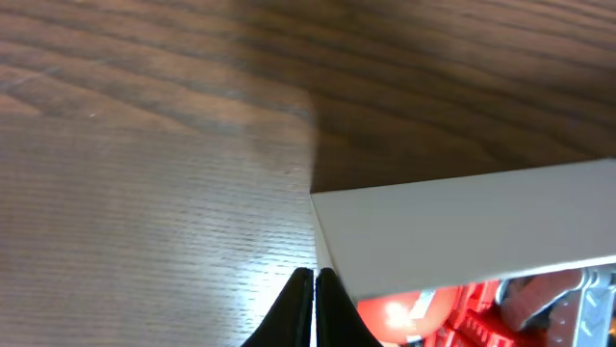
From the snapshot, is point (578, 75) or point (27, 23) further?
point (578, 75)

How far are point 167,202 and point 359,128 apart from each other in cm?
11.3

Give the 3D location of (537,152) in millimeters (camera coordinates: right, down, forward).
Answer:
(138, -13, 188)

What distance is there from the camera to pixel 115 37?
152 millimetres

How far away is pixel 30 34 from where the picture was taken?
0.148 metres

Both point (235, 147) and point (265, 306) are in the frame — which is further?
point (265, 306)

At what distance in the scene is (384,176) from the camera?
181 millimetres

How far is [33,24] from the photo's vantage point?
5.80 inches

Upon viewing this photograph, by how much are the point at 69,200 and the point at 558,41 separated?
284mm

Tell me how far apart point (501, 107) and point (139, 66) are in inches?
7.85

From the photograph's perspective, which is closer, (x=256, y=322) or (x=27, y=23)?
(x=27, y=23)

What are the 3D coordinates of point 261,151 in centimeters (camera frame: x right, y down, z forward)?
(-2.7, -1.2, 17.1)

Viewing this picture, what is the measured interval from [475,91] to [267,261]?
155 millimetres

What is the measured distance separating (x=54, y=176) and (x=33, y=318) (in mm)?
85

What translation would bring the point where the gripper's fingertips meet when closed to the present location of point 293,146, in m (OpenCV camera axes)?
(-0.008, -0.049, 0.077)

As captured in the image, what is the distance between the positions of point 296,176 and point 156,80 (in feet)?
0.288

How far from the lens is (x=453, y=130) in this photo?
18.0 cm

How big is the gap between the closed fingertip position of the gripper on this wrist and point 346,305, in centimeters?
2.8

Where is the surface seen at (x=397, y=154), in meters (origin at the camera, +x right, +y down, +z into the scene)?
(0.050, -0.011, 0.179)

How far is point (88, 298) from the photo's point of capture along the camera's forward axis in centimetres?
17.7

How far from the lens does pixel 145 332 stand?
0.185 meters

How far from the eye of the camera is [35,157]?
0.523ft

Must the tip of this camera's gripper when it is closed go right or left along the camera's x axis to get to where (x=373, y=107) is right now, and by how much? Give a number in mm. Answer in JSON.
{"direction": "right", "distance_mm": 36}

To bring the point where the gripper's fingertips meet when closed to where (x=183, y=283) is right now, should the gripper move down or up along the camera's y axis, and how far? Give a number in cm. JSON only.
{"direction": "down", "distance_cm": 3.0}

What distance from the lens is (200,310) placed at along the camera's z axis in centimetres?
18.6
